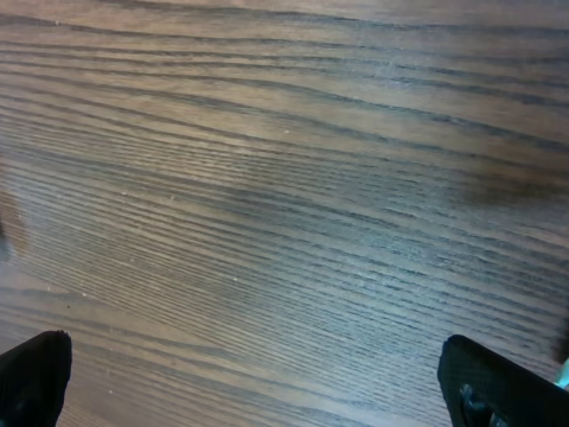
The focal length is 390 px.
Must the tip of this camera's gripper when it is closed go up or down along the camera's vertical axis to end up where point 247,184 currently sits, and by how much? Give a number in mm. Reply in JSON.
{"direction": "up", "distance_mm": 46}

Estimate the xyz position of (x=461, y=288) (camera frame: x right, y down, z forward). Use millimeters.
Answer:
(60, 26, 135)

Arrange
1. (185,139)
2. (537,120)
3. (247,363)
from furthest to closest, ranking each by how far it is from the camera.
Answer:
1. (247,363)
2. (185,139)
3. (537,120)

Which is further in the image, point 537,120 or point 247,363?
point 247,363

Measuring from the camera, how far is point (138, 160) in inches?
6.43

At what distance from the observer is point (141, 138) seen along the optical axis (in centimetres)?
15.8

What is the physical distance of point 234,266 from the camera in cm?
16.8

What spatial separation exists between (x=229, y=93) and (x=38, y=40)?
3.72 inches

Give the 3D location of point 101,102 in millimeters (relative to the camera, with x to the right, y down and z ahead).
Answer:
(-78, -47, 158)

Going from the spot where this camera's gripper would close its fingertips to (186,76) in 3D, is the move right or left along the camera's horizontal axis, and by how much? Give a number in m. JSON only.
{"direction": "left", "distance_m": 0.029}

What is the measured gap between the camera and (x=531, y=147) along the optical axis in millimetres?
111

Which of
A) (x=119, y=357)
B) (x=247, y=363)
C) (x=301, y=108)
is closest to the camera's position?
(x=301, y=108)

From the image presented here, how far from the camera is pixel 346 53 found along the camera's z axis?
0.385 feet

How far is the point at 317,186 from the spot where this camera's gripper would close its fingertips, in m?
0.065

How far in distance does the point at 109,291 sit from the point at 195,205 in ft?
0.293

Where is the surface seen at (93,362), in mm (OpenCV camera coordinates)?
(-129, 100, 249)

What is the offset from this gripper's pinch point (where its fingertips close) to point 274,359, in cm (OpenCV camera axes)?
(0.2, 3.5, 8.8)

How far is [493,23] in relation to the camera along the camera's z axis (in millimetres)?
102

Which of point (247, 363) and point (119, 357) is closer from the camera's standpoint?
point (247, 363)

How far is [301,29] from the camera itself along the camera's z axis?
11.9 cm

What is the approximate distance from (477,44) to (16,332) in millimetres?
335

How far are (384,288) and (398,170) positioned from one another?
46 mm

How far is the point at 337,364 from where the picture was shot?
6.66 inches

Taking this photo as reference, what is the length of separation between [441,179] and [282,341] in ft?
0.327

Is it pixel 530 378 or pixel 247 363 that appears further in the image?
pixel 247 363

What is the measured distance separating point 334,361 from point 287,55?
12.5 centimetres

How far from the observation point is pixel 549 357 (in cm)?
13.4
